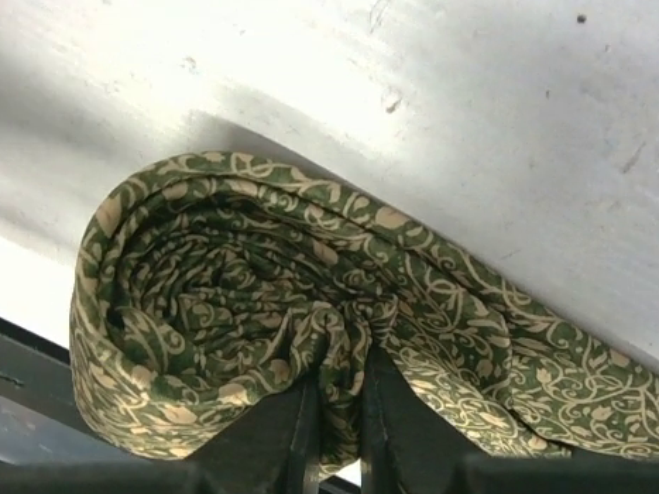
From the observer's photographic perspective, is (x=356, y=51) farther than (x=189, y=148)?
No

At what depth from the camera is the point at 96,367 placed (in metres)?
0.11

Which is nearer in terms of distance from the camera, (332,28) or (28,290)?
(332,28)

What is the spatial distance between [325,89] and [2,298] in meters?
0.21

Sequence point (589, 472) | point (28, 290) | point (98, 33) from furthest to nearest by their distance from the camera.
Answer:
point (28, 290) → point (98, 33) → point (589, 472)

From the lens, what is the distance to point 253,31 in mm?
102

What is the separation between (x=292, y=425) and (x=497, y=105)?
58 millimetres

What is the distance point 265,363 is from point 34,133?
0.271 ft

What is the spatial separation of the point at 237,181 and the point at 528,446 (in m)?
0.10

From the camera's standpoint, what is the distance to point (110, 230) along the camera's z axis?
116mm

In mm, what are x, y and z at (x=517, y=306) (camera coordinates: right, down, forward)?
(39, 13, 126)

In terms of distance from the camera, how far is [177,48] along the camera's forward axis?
111mm

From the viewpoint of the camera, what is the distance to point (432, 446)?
0.08 metres

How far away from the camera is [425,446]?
0.264 ft

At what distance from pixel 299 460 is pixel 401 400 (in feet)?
0.09

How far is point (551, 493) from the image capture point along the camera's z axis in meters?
0.03

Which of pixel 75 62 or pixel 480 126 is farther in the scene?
pixel 75 62

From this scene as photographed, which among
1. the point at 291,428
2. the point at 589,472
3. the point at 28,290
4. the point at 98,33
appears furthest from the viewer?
the point at 28,290

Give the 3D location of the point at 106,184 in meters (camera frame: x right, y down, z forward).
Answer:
(-0.056, -0.016, 0.156)

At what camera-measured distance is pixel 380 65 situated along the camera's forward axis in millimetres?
98

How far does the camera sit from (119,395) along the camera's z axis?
116mm

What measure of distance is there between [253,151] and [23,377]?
296mm

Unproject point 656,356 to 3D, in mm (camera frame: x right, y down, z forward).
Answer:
(72, 24, 130)
